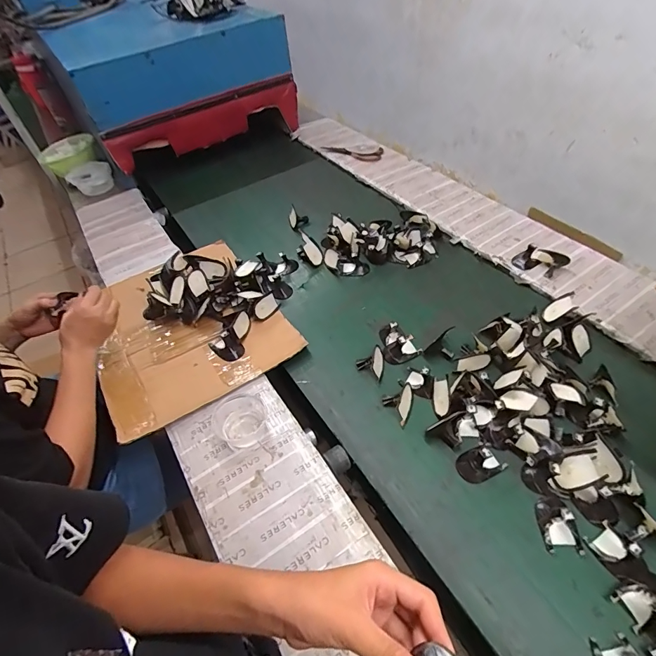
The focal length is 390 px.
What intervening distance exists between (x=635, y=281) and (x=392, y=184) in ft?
2.183

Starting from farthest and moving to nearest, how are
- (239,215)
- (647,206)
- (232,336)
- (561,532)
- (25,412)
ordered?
(647,206) → (239,215) → (232,336) → (25,412) → (561,532)

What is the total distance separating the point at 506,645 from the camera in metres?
0.474

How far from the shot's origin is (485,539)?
1.804ft

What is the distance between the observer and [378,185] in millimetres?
1182

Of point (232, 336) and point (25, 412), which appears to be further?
point (232, 336)

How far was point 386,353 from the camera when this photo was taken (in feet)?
2.519

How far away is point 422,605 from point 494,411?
0.418 m

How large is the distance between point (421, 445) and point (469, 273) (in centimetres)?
45.5

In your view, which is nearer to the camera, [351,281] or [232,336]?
[232,336]

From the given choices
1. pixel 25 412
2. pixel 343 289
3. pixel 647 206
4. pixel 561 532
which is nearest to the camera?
pixel 561 532

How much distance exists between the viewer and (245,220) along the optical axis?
1270mm

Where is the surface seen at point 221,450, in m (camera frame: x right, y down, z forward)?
(-0.178, 0.205, 0.654)

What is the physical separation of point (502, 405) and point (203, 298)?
620 mm

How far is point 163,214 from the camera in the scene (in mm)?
1219

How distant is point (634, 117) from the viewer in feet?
4.400

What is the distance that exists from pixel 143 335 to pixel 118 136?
756mm

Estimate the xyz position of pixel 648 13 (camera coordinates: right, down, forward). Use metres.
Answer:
(0.987, -0.968, 1.203)

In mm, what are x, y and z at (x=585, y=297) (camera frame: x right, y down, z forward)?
(534, -63, 810)

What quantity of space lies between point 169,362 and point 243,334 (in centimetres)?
15.4

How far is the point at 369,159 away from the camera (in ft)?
4.189

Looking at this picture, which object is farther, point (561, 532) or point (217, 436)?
point (217, 436)

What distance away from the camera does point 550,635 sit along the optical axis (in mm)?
471
